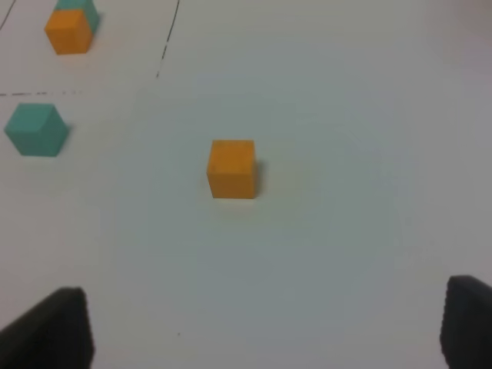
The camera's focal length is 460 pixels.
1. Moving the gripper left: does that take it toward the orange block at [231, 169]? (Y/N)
Y
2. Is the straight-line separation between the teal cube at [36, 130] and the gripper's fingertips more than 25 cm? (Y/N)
Y
